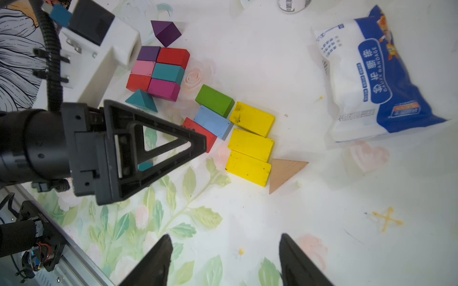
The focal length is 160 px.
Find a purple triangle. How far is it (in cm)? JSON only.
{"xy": [165, 32], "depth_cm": 30.3}
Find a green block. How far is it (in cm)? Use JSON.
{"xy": [214, 100], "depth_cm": 25.7}
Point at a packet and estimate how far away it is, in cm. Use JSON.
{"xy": [371, 81], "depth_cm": 17.1}
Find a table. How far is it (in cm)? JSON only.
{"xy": [272, 62], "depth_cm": 24.6}
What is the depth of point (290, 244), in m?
0.081
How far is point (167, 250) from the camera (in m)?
0.086
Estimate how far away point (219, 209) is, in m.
0.244
